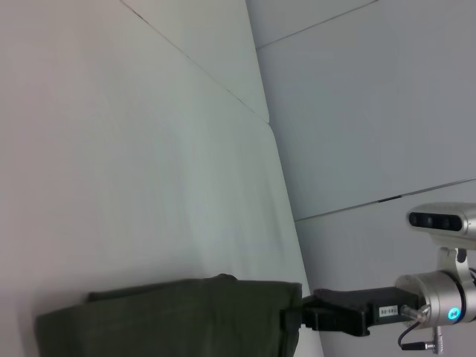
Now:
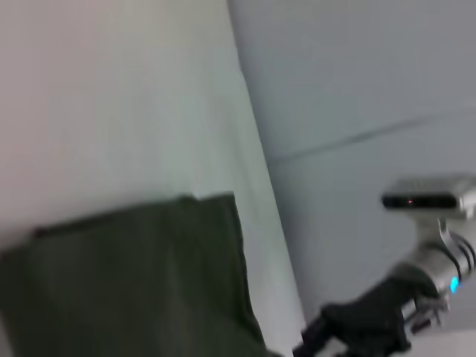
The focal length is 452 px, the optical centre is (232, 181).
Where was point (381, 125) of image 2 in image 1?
[408, 179]
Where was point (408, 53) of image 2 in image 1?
[436, 110]
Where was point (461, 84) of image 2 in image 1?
out of view
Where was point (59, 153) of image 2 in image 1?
[97, 212]
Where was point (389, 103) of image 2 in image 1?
[416, 157]
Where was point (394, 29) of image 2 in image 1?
[421, 86]
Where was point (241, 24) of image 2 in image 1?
[270, 77]
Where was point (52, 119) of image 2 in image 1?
[93, 179]
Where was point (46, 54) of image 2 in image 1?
[91, 118]
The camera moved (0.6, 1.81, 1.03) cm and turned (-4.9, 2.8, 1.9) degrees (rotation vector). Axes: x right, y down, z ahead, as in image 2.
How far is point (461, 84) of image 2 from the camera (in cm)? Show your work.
In image 1: out of view, so can't triangulate
Estimated depth ≈ 77.9 cm
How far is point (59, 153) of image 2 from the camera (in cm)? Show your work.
In image 1: (97, 212)
Lens distortion: small
Without the rotation = (97, 212) rotated by (4.9, -2.8, -1.9) degrees = (73, 178)
Parallax in y = 178 - 153 = 25 px
Pixels from centre = 178 - 181 = -3 px
Depth = (focal length * move down - pixels from centre * move ahead) / parallax = (452 * 1.81 - (-3) * 1.03) / 25 = (818.12 - (-3.09)) / 25 = 821.21 / 25 = 32.8 cm
